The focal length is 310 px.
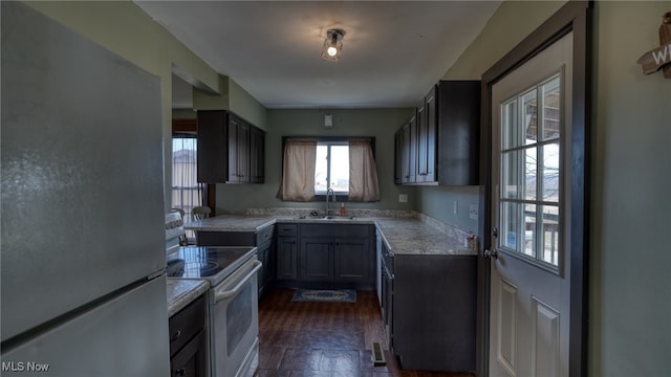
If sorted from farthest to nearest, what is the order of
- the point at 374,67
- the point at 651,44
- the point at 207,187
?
the point at 207,187
the point at 374,67
the point at 651,44

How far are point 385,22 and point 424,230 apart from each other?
197 centimetres

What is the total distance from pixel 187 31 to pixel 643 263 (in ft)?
9.26

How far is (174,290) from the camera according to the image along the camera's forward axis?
4.29ft

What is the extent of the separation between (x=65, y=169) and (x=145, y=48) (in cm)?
186

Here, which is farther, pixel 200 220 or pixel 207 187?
pixel 207 187

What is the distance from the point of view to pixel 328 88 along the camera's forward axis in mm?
3727

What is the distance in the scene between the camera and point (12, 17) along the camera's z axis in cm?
52

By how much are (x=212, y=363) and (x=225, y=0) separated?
2.02m

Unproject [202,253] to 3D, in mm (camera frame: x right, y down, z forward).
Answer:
(-852, 421, 2018)

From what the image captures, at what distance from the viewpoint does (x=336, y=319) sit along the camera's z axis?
3.19 m

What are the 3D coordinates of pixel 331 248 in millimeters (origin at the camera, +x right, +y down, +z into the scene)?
(-48, 785, 4090)

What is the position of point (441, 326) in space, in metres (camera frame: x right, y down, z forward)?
(0.75, 0.97, 2.20)

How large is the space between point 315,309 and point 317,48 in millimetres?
2655

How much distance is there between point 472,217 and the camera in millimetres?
2365

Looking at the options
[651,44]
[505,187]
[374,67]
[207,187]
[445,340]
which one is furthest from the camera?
[207,187]

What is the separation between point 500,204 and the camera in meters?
1.89

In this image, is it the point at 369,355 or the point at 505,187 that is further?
the point at 369,355

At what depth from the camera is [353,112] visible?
4703 mm

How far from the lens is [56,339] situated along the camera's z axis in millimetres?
592

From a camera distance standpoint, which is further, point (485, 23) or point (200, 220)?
point (200, 220)

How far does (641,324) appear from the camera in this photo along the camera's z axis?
919mm

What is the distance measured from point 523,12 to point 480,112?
0.63 meters
